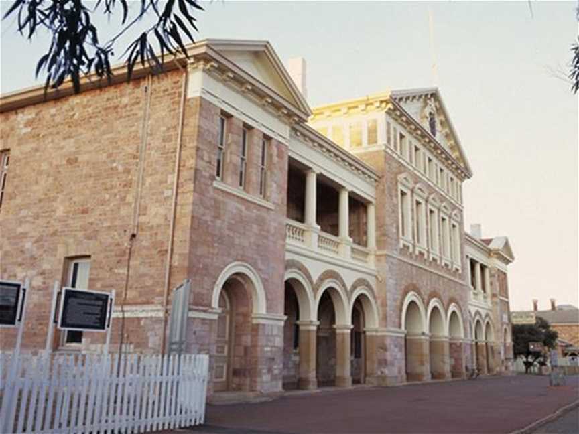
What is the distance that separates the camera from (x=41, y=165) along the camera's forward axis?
15.3m

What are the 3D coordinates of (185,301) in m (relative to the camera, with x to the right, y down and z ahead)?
(-1.83, 1.50, 10.29)

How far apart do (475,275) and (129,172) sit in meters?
29.7

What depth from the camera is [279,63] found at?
15.6 m

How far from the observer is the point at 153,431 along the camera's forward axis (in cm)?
861

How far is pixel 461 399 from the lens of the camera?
15.5 meters

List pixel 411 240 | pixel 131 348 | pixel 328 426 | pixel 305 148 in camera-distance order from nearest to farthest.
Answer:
pixel 328 426
pixel 131 348
pixel 305 148
pixel 411 240

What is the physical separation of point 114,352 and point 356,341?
13.0 metres

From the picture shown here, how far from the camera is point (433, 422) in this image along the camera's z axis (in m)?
10.3

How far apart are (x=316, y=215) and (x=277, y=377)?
10.1 meters

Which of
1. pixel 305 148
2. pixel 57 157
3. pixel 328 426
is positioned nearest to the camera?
pixel 328 426

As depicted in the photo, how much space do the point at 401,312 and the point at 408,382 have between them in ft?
9.98

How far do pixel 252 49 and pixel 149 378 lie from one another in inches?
358

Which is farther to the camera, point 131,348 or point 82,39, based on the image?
point 131,348

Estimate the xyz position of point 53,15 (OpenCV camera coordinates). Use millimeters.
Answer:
(-1456, -1249, 3602)

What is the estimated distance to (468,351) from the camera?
101 ft

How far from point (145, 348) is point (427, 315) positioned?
618 inches

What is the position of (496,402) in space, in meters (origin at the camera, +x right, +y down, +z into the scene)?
(5.31, 4.76, 14.98)

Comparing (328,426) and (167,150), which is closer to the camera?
(328,426)

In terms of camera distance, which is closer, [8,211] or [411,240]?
[8,211]

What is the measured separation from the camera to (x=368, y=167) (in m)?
21.7

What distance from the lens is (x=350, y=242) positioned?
20047 millimetres

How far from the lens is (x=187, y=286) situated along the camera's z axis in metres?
10.2
